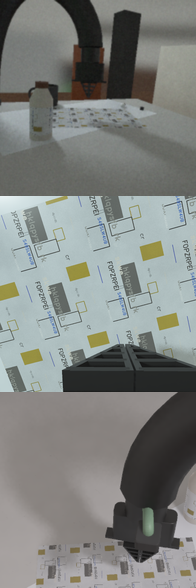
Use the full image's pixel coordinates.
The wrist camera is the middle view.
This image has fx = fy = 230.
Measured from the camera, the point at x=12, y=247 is 19.4 centimeters away.
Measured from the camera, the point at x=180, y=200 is 18.5 centimeters away.
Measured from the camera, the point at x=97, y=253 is 19.5 centimeters away.
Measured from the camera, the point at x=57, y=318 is 20.8 centimeters away.
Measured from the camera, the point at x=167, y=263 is 19.6 centimeters away.
